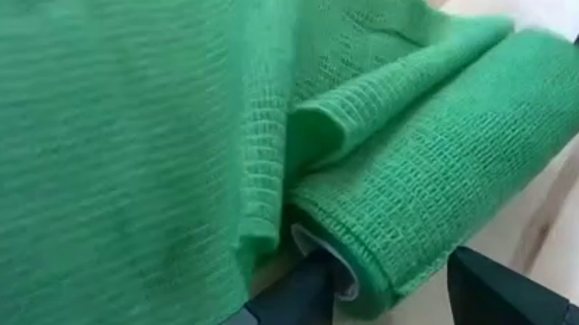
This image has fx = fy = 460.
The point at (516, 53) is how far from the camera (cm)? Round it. 13 cm
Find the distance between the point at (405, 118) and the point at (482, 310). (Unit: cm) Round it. 5 cm
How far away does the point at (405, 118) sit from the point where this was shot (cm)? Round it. 11 cm
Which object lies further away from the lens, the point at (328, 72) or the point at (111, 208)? the point at (328, 72)
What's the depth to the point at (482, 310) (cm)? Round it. 8 cm
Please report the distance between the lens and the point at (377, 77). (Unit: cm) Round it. 11 cm
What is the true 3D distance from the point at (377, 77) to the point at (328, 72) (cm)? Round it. 2 cm
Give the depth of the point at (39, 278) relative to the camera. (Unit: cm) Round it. 10 cm
